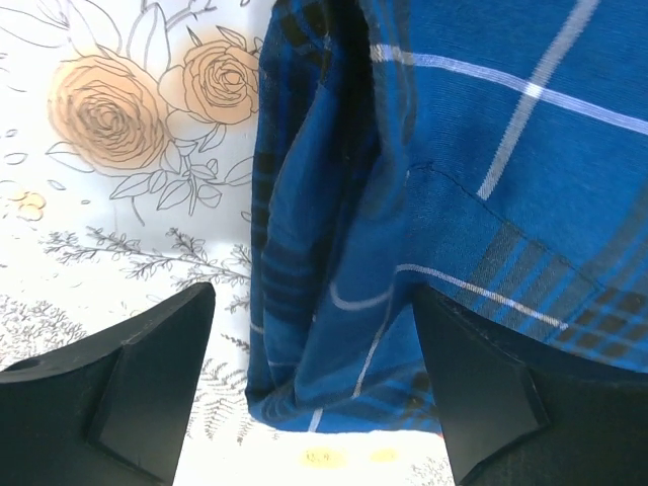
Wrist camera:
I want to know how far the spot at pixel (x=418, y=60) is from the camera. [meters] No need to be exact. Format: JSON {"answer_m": 0.11}
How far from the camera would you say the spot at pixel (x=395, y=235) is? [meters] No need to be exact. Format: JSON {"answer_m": 0.12}
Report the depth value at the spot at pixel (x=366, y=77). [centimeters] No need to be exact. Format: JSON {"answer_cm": 11}
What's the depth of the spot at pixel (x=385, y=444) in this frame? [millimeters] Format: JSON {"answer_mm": 258}
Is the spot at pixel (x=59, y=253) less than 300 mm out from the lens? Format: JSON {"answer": true}
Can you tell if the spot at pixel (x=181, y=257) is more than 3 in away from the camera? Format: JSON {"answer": true}
